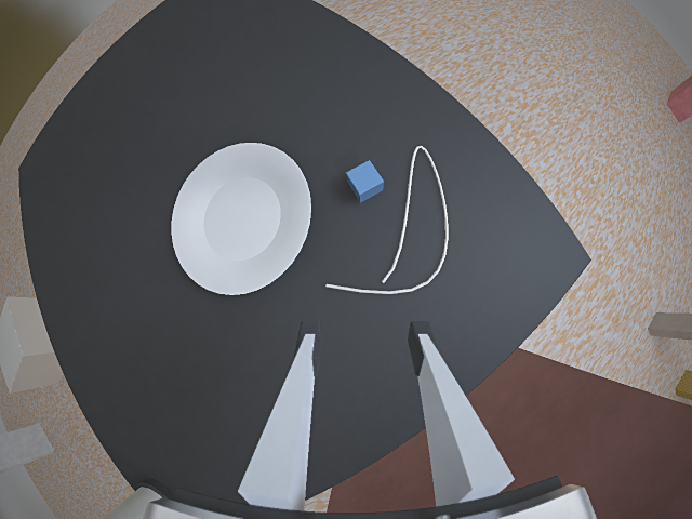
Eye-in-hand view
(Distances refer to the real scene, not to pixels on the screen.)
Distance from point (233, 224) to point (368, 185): 15.9 centimetres
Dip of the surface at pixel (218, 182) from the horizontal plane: 23°
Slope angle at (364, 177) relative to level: 0°
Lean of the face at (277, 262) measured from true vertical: 63°
